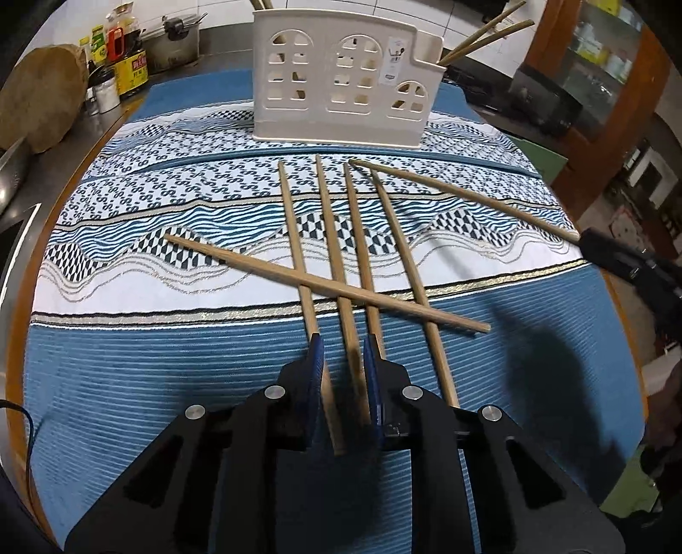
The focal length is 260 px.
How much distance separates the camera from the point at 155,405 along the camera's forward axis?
0.110 m

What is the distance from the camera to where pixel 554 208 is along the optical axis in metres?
0.300

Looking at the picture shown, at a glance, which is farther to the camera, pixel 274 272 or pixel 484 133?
pixel 484 133

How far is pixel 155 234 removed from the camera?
0.168 metres

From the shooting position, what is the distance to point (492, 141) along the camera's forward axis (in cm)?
35.6

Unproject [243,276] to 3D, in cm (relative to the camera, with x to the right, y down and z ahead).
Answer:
(-6.6, 0.0, 16.4)

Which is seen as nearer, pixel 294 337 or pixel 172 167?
pixel 294 337

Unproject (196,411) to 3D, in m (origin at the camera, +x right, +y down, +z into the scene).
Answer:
(-0.046, 0.042, 0.065)

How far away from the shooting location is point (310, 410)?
3.00 inches

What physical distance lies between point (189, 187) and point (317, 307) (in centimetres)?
16.0

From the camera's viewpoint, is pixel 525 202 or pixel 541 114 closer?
pixel 525 202

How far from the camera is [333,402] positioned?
0.131m

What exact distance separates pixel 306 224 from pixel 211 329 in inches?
4.05

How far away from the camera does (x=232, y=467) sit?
0.047 meters

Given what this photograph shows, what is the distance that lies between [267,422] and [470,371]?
0.460 ft

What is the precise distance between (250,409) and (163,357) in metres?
0.098

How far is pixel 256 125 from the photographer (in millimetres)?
230
